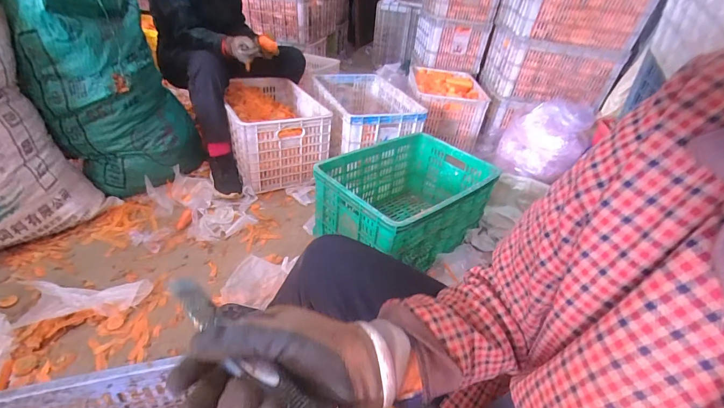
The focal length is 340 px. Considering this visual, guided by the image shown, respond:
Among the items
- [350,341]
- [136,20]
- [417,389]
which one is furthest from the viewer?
[136,20]

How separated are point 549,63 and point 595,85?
239 millimetres

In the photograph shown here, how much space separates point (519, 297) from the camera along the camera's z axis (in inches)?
11.83

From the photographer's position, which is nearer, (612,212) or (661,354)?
(661,354)

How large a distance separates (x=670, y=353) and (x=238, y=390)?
242 mm

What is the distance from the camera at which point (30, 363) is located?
2.252 feet

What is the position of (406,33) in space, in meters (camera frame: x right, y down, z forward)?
(0.337, -1.297, 2.563)

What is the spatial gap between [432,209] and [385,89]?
97.6cm

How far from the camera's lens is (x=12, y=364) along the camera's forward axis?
670 mm

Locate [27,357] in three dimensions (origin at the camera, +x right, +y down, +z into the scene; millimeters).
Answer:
(-687, 315, 692)

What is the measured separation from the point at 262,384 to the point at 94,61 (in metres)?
1.092

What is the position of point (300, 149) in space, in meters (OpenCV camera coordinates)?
(-0.228, -0.200, 1.247)

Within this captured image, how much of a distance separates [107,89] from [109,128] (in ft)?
0.384

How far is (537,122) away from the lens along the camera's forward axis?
45.15 inches

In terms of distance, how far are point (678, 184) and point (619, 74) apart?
1.710 metres

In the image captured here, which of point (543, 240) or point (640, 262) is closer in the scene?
point (640, 262)

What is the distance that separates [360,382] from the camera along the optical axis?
0.246 m

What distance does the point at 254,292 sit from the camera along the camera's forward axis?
0.873 meters

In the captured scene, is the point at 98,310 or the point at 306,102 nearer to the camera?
the point at 98,310

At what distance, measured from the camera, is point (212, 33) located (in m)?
1.280

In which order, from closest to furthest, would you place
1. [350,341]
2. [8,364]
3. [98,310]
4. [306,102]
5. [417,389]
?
[350,341], [417,389], [8,364], [98,310], [306,102]

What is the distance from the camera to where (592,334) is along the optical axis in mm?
193

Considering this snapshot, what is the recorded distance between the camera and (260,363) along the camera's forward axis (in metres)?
0.235
